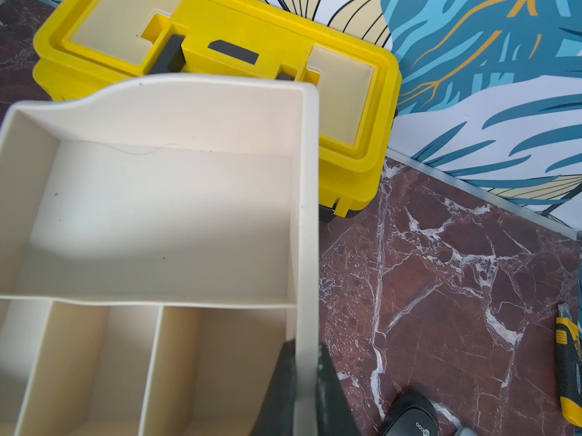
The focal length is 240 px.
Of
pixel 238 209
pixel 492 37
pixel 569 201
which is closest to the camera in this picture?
pixel 238 209

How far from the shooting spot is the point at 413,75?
1.075 ft

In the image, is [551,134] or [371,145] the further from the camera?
[551,134]

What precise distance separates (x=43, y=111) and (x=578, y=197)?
0.670 metres

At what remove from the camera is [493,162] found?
1.306 feet

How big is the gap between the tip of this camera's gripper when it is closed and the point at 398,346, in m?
0.334

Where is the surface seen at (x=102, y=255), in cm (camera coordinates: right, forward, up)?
(-10.6, 14.4, -2.0)

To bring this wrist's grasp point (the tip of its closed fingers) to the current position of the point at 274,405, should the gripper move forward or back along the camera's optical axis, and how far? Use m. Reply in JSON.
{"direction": "back", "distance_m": 0.030}

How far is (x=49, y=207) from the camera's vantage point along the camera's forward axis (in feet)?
0.491

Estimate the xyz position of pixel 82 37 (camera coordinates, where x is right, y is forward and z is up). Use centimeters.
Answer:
(-19.8, 24.0, 16.0)

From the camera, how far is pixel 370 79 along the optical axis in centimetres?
25.4

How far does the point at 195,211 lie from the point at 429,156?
44.1 cm

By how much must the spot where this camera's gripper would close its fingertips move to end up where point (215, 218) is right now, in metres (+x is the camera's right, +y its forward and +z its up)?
(-0.050, 0.054, 0.049)

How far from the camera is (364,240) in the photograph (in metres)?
0.397

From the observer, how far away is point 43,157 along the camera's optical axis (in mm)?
151

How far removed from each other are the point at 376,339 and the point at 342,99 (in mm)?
314

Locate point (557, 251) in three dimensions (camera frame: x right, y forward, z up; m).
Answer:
(0.480, 0.419, -0.057)

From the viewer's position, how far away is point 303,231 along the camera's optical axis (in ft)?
0.294

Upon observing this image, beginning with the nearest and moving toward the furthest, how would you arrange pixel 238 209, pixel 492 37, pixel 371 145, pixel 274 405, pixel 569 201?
1. pixel 274 405
2. pixel 238 209
3. pixel 371 145
4. pixel 492 37
5. pixel 569 201

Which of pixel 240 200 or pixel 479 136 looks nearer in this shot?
pixel 240 200

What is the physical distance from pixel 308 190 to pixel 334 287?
0.309 m

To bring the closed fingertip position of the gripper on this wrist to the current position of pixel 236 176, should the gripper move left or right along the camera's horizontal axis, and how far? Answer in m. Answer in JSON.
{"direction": "left", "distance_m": 0.039}

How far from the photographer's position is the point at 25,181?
5.64 inches

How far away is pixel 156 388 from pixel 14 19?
67.6 cm

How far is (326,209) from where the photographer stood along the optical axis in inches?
10.18

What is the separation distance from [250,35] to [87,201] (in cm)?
21.3
